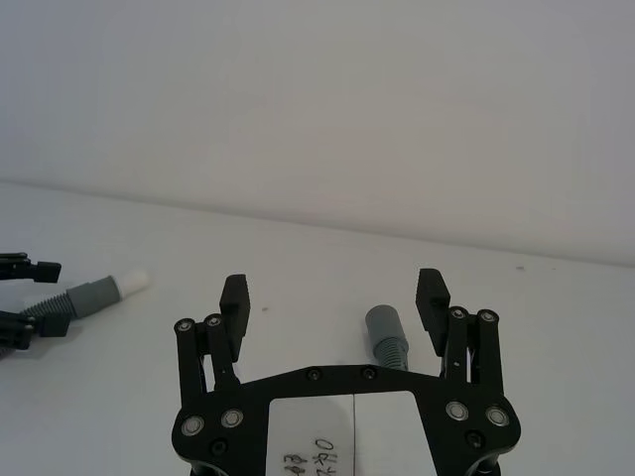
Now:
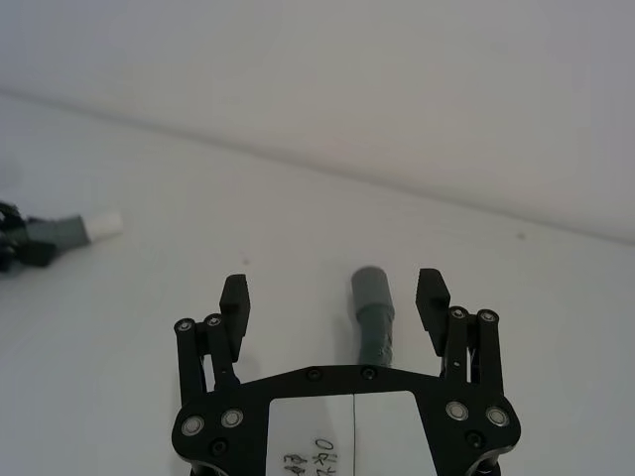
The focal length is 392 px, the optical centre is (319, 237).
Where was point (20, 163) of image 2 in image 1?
[55, 232]
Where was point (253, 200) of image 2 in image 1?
[268, 254]
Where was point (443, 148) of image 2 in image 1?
[439, 195]
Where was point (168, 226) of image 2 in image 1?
[190, 281]
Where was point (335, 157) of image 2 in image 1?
[341, 210]
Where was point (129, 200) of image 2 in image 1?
[154, 260]
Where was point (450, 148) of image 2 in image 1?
[446, 194]
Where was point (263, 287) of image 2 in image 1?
[282, 331]
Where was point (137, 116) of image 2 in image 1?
[158, 185]
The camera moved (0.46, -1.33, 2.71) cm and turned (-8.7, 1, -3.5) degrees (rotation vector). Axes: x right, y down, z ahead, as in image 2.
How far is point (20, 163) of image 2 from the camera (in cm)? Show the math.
In image 1: (55, 232)
Lens distortion: small
Without the rotation = (55, 232) rotated by (8.7, -1, 3.5) degrees = (43, 155)
Disparity in x = 43 − 20 = 23 px
Pixels from centre = 43 − 319 = -276 px
Depth = (focal length × move right − pixels from centre × move ahead) ÷ disparity = (392 × 0.46 − (-276) × 2.71) ÷ 23 = (180.32 − (-747.96)) ÷ 23 = 928.28 ÷ 23 = 40.4 cm
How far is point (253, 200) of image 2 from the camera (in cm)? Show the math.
In image 1: (268, 254)
Lens distortion: small
Without the rotation = (268, 254) rotated by (8.7, -1, 3.5) degrees = (262, 191)
Disparity in x = 262 − 253 = 9 px, too small to triangulate
Depth ≈ 40.2 cm
